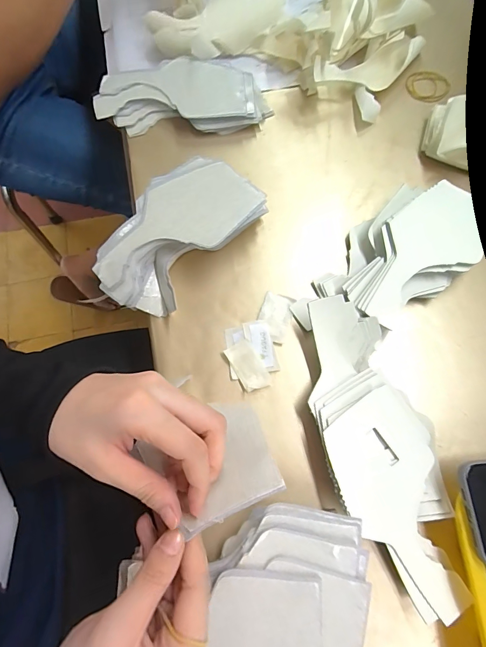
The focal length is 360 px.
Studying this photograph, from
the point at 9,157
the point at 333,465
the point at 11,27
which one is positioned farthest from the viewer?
the point at 9,157

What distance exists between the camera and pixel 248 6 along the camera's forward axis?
45.4 cm

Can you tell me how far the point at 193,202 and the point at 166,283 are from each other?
0.09m

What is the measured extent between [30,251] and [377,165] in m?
1.05

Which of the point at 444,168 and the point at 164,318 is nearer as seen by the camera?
the point at 164,318

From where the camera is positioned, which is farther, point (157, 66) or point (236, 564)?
point (157, 66)

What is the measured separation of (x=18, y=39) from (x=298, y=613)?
2.035 feet

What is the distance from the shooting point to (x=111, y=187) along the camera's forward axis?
66.7 cm

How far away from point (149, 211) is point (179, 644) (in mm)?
346

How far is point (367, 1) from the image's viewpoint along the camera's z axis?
403 millimetres

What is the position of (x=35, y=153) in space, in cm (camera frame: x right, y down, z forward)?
(-35.9, -29.5, 61.6)

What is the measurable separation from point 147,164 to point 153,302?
0.19 meters

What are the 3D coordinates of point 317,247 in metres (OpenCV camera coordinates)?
(0.085, -0.087, 0.408)

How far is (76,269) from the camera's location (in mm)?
959

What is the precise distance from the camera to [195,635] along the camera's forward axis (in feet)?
0.61

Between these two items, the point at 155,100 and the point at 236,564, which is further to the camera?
the point at 155,100

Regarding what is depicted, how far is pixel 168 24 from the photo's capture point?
1.424 ft

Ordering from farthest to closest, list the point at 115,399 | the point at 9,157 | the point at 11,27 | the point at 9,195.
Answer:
1. the point at 9,195
2. the point at 9,157
3. the point at 11,27
4. the point at 115,399

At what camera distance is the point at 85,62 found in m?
0.62

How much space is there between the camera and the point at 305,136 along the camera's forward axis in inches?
17.76

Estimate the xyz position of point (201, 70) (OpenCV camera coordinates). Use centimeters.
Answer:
(-5.2, -31.6, 44.4)

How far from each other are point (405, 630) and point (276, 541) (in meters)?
0.15

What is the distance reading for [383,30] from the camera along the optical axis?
443mm
